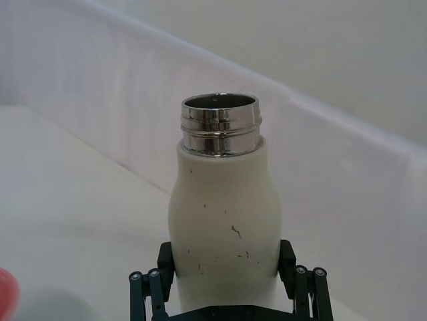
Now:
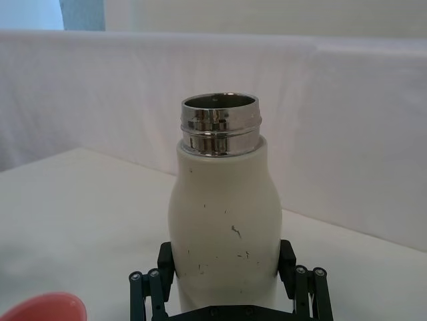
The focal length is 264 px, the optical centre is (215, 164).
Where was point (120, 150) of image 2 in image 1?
[72, 124]
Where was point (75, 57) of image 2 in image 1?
[52, 12]
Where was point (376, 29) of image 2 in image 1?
[336, 99]
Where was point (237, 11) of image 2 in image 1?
[231, 37]
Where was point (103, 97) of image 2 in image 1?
[72, 65]
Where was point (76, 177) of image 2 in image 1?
[14, 137]
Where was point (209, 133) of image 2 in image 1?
moved
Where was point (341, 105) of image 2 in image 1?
[294, 153]
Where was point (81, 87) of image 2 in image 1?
[48, 45]
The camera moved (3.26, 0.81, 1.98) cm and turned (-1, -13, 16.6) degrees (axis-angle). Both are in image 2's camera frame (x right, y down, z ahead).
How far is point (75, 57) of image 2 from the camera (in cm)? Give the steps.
Same point in image 1: (52, 12)
Lens distortion: small
Without the rotation = (52, 12) rotated by (1, 13, -16.6) degrees = (92, 63)
Shift in x = 92 − 75 = 17 px
Pixels from centre = 92 − 215 = -123 px
Depth = (focal length × move right − pixels from centre × move ahead) / shift = (264 × 3.26 − (-123) × 1.98) / 17 = (860.64 − (-243.54)) / 17 = 1104.18 / 17 = 65.0 cm
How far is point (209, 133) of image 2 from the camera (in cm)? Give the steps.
Same point in image 1: it moved, so can't triangulate
Depth ≈ 11.8 cm
